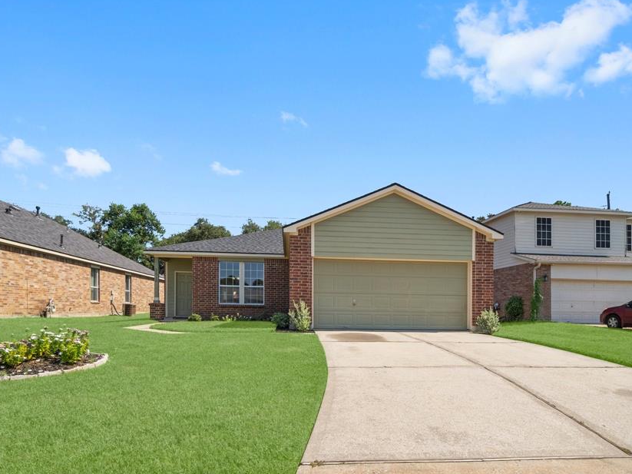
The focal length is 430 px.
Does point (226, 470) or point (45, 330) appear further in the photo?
point (45, 330)

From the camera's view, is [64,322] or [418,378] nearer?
[418,378]

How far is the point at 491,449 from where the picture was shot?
404 centimetres

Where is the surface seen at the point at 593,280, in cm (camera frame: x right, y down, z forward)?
(1287, 204, 1953)

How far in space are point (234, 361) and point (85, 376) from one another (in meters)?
2.35

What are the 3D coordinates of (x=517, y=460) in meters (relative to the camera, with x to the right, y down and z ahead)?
(1.85, 2.05, 3.84)

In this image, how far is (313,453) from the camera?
388 centimetres

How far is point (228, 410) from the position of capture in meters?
4.83

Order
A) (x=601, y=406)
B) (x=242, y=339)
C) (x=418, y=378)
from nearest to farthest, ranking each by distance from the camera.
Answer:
(x=601, y=406) → (x=418, y=378) → (x=242, y=339)

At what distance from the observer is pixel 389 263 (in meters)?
14.7

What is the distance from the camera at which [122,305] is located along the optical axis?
26895mm

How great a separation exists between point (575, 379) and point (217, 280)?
13.5 meters

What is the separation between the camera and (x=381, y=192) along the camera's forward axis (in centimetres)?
1418

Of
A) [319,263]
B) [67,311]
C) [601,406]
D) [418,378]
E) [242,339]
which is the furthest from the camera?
[67,311]

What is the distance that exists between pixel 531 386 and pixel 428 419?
2.32 meters

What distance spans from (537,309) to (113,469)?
20.0 metres

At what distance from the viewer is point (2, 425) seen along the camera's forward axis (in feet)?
14.2

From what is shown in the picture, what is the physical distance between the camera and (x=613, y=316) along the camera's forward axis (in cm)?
1601

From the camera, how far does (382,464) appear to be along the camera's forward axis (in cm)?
374

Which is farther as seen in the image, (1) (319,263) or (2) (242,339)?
(1) (319,263)

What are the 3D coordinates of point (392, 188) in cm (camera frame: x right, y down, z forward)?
(253, -160, 1420)

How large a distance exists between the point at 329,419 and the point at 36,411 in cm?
324

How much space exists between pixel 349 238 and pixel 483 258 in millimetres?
4646
